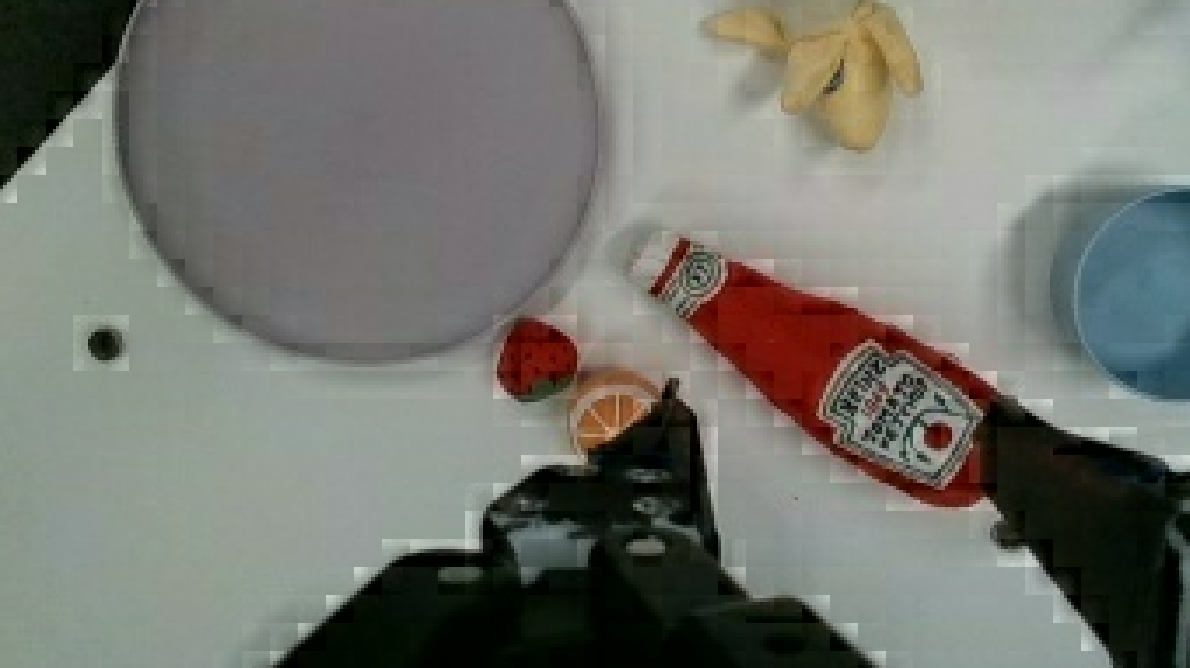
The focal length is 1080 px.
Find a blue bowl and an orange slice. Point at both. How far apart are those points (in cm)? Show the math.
Blue bowl: at (1181, 292), depth ≈ 56.3 cm
Orange slice: at (610, 407), depth ≈ 53.7 cm
Gap across the image ≈ 30.1 cm
Depth gap = 56.3 - 53.7 = 2.6 cm
Total distance = √(gap across the image² + depth gap²) = √(30.1² + 2.6²) = 30.2 cm
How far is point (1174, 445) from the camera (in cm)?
57.3
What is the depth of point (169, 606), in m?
0.557
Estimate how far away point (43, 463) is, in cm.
55.8
